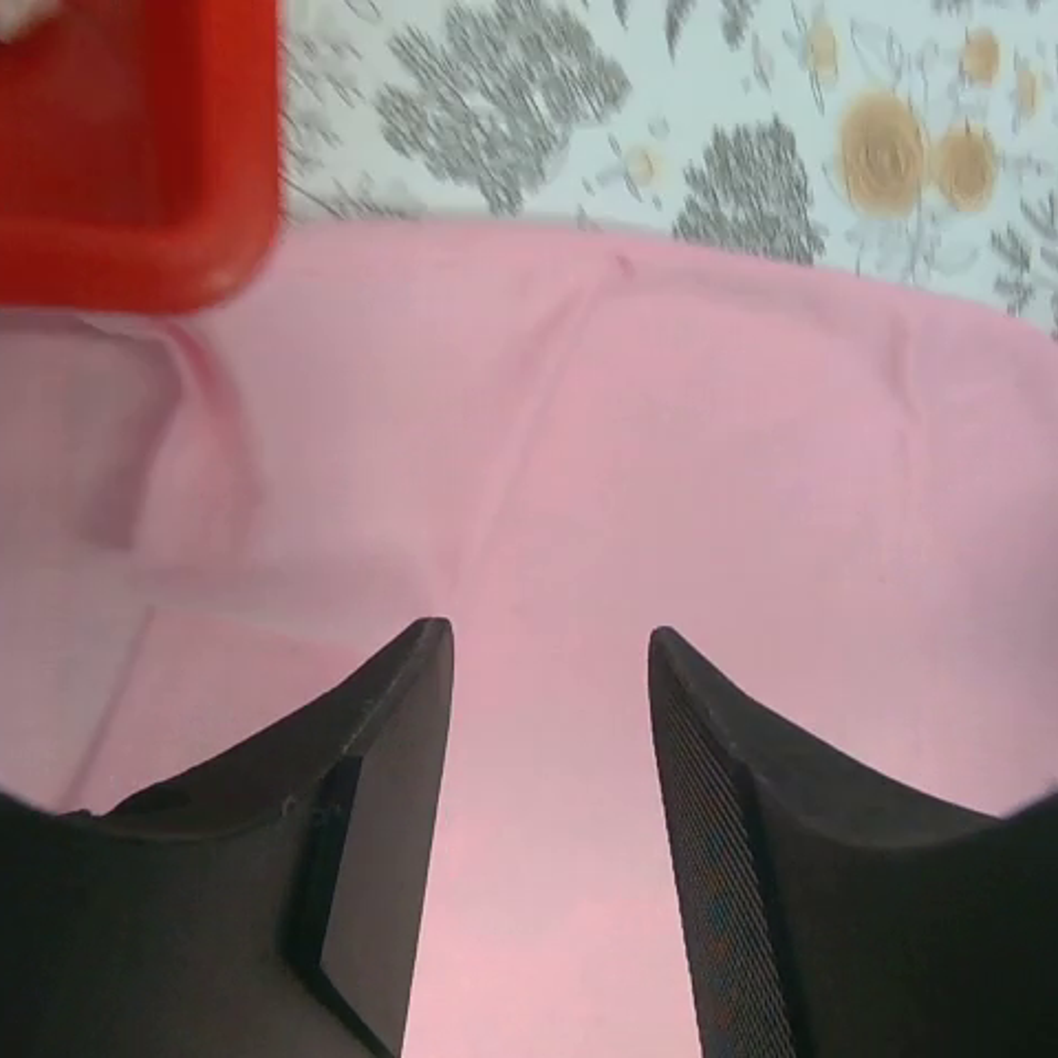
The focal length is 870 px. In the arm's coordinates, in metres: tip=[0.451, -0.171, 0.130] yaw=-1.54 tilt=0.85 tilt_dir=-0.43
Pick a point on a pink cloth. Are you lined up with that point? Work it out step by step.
Pink cloth: pixel (973, 541)
Going straight down, the gripper lands at: (377, 551)
Error right in the image ≈ 0.243 m
Error up in the image ≈ -0.012 m
Image right, in the arm's axes = (cos(yaw), sin(yaw)) = (cos(-1.54), sin(-1.54)) = (0.031, -1.000)
Image up, in the arm's axes = (-sin(yaw), cos(yaw)) = (1.000, 0.031)
Move = error right · image right + error up · image up = 0.243 · (0.031, -1.000) + (-0.012) · (1.000, 0.031) = (-0.004, -0.243) m
New position = tip + move = (0.451, -0.171) + (-0.004, -0.243) = (0.447, -0.414) m
Distance to move = √((-0.004)² + (-0.243)²) = 0.243 m
Lined up (within 0.02 m)? 0.243 ≥ 0.02, so no
